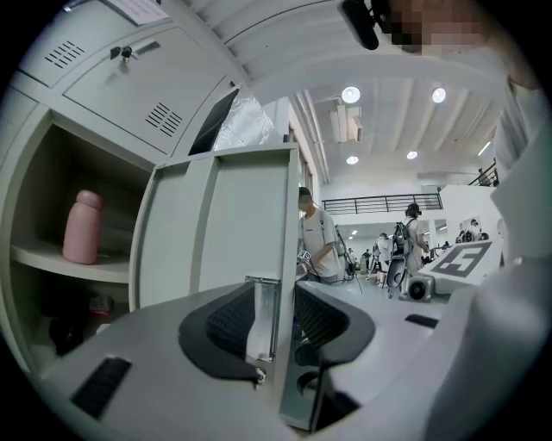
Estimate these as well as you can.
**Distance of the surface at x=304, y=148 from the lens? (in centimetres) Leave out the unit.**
430.4

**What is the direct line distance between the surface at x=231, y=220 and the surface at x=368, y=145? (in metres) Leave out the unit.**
6.029

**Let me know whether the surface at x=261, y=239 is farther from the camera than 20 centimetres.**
nope

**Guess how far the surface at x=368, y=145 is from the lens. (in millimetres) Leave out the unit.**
3978

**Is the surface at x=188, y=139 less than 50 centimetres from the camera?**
yep

